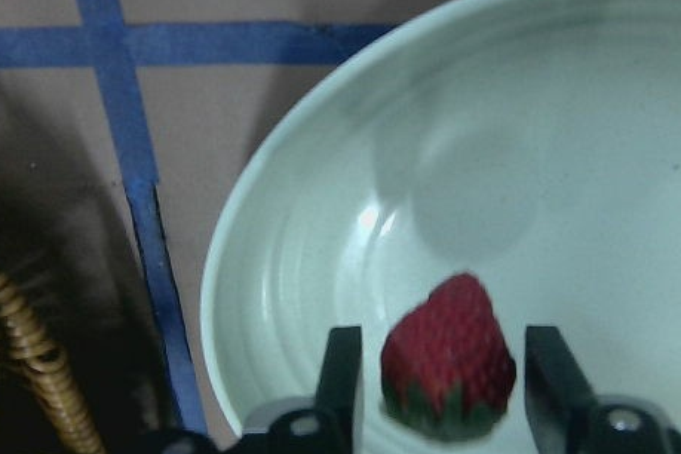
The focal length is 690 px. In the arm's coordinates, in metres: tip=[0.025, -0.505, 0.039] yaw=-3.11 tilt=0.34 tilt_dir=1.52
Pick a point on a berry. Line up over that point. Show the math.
Berry: pixel (450, 356)
Spot straight below the gripper: (446, 363)
Error right in the image ≈ 0.000 m
Error up in the image ≈ 0.014 m
Image right, in the arm's axes = (cos(yaw), sin(yaw)) = (cos(-3.11), sin(-3.11)) = (-1.000, -0.032)
Image up, in the arm's axes = (-sin(yaw), cos(yaw)) = (0.032, -1.000)
Move = error right × image right + error up × image up = 0.000 × (-1.000, -0.032) + 0.014 × (0.032, -1.000) = (0.000, -0.014) m
New position = tip + move = (0.025, -0.505) + (0.000, -0.014) = (0.025, -0.519) m
Length of the move = √(0.000² + (-0.014)²) = 0.014 m
Lined up already (within 0.02 m)? 0.014 < 0.02, so yes
